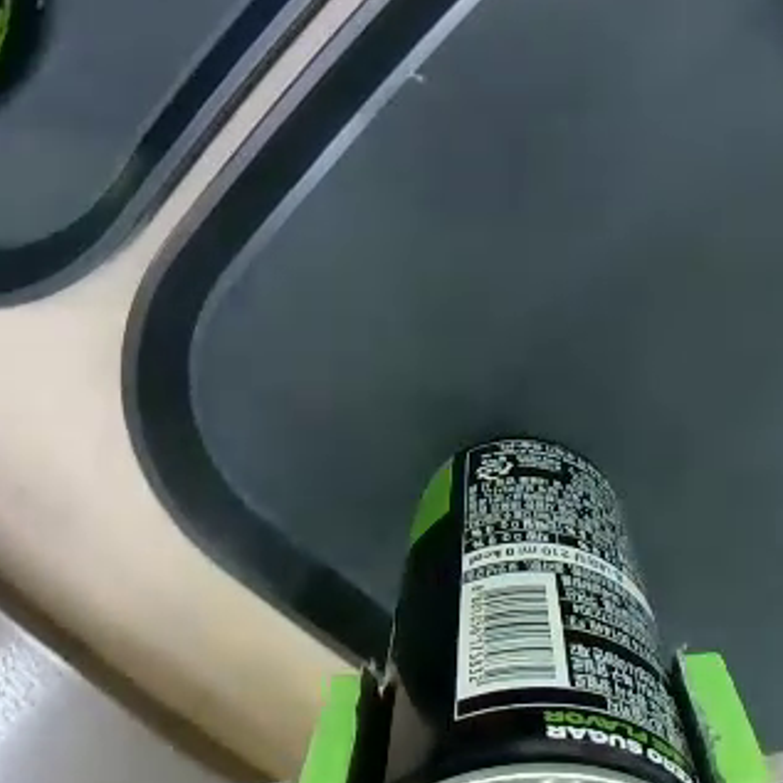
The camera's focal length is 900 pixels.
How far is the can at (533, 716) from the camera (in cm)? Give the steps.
Actual span ≈ 4.2 cm
Endpoints: (393, 698), (684, 737)
Span in pixels = √((684 − 393)² + (737 − 698)²) = 294 px
Distance from the camera = focal length × actual span ÷ span in pixels = 900 × 4.2 ÷ 294 = 12.9 cm
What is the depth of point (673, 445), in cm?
22.9
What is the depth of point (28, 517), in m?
0.235
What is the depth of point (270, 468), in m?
0.229
